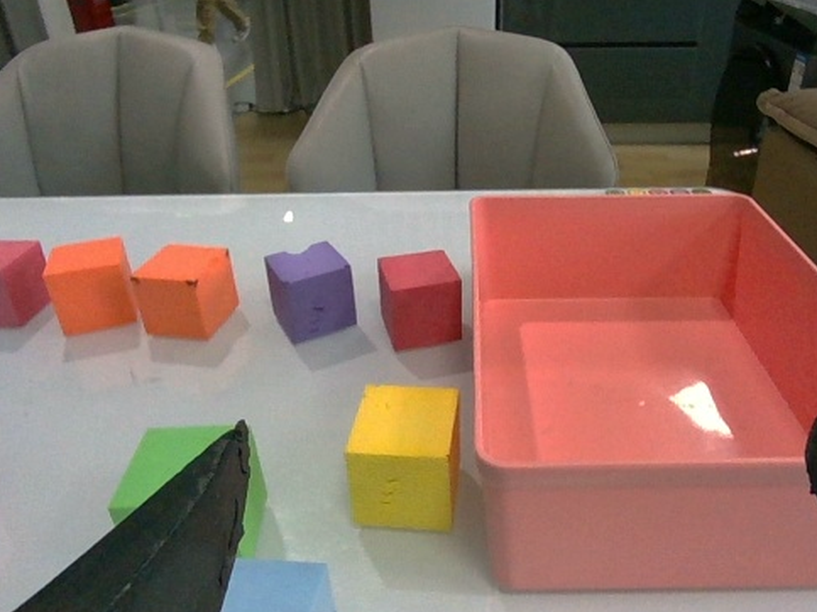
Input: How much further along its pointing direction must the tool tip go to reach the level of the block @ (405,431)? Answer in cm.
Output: The forward distance from the fingertips along the gripper's pointing direction to the block @ (405,431) is 22.2 centimetres.
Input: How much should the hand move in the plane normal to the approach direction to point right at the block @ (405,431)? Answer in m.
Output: The alignment correction needed for the block @ (405,431) in gripper coordinates is 0.033 metres to the left and 0.200 metres down.
